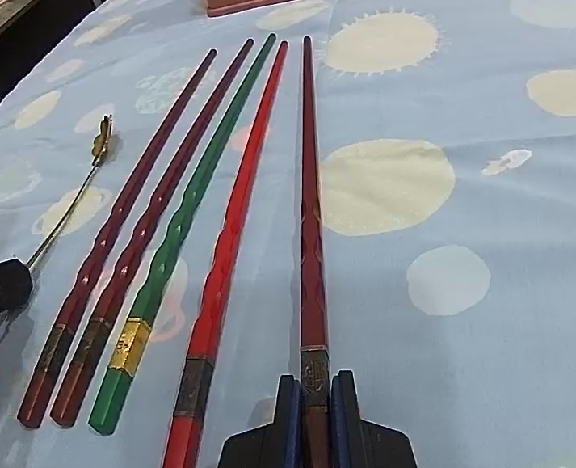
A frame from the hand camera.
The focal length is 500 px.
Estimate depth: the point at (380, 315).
13.9 cm from the camera.

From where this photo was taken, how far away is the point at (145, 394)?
It's about 14.5 cm away.

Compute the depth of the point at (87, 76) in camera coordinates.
35.3 cm from the camera.

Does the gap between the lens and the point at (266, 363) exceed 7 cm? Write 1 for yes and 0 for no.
1

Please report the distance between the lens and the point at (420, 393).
It's roughly 12.0 cm from the lens.

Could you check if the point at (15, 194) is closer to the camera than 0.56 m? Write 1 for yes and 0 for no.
1

